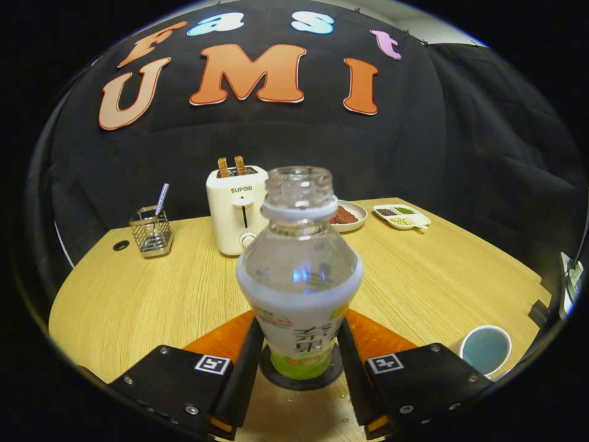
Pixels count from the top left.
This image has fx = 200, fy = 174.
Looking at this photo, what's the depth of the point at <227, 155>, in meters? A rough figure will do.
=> roughly 0.54 m
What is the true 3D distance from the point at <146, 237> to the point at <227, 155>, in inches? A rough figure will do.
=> roughly 14 in
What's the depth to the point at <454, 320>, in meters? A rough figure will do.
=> roughly 0.19 m
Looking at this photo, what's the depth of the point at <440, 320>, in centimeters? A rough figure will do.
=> roughly 20 cm
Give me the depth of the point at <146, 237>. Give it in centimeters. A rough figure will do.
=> roughly 36 cm
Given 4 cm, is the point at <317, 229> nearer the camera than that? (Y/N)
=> N
